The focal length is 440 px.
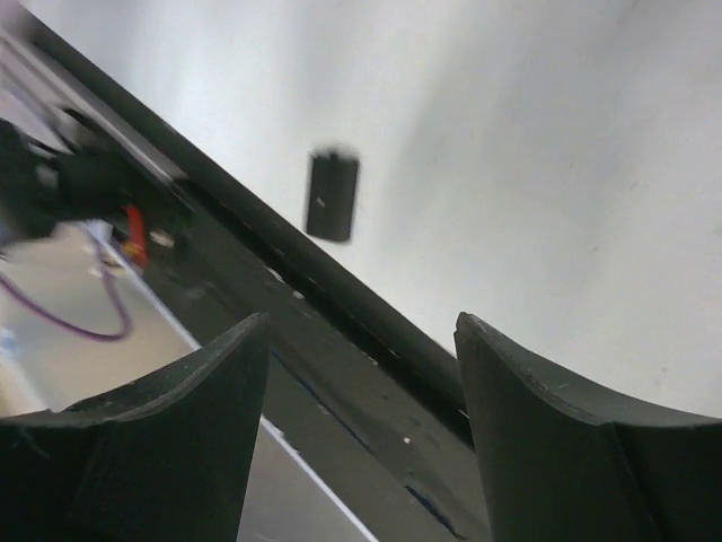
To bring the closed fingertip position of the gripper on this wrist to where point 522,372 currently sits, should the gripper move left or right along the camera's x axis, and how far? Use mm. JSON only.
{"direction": "right", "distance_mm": 35}

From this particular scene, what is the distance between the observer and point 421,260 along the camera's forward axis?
275mm

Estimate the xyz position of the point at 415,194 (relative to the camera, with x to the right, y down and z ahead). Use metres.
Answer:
(0.030, -0.048, 0.269)

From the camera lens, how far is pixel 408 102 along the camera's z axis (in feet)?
0.86

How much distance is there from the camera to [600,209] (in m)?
0.21

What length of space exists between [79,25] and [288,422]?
1.465 ft

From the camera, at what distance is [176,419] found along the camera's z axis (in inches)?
3.04

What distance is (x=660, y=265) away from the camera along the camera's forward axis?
20.5 centimetres

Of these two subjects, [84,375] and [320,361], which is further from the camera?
[84,375]

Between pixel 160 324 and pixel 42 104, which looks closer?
pixel 160 324

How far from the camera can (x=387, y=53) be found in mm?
263

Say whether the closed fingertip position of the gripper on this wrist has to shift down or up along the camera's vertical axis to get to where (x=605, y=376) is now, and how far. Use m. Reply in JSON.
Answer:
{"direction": "down", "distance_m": 0.036}

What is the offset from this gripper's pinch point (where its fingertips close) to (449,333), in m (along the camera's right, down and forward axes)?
(0.053, 0.020, 0.123)

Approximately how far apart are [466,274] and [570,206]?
0.07 meters

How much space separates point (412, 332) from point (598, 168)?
145 mm

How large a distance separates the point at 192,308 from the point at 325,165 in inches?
8.07

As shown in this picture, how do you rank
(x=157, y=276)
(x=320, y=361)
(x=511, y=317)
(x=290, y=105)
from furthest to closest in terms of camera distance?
(x=157, y=276)
(x=320, y=361)
(x=290, y=105)
(x=511, y=317)

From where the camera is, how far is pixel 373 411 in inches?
12.27

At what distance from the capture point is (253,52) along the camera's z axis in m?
0.32

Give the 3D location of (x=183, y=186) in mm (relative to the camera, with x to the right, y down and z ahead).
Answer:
(-162, -77, 390)

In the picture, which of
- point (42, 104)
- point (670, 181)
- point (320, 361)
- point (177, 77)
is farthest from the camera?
point (42, 104)

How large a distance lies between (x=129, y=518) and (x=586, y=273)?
0.720ft

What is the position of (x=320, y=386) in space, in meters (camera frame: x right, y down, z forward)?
(-0.034, 0.086, 0.337)

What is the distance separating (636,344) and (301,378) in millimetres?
231

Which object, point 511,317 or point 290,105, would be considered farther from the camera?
point 290,105

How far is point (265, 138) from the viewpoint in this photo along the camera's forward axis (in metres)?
0.33

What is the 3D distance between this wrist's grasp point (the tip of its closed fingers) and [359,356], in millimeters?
167
